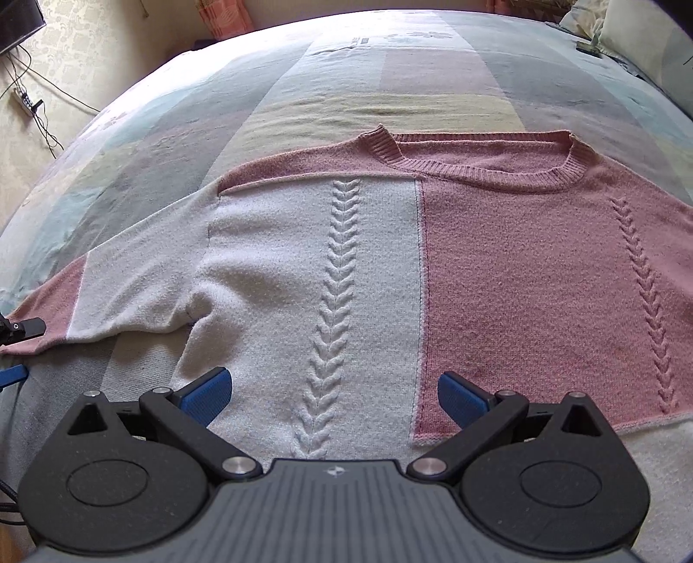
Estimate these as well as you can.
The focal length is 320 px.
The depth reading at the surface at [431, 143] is 26.9 centimetres.
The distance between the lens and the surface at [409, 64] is 40.3 centimetres.
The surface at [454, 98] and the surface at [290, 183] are 24.3 centimetres apart.
